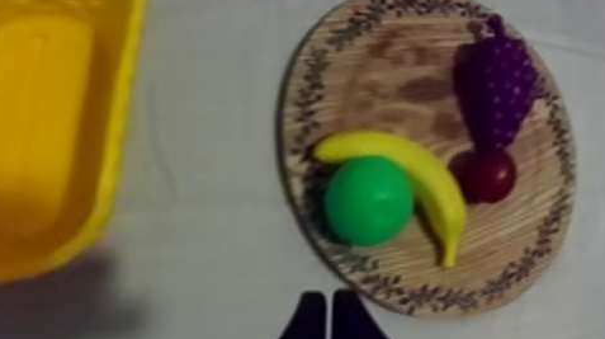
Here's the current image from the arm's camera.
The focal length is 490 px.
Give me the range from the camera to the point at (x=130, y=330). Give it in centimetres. 36.1
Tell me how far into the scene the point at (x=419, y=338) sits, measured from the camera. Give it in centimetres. 41.5
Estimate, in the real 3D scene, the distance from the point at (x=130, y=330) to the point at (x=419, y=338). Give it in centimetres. 25.1
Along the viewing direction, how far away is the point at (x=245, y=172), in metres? 0.414
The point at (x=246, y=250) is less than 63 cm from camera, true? yep
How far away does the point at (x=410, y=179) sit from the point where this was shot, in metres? 0.420
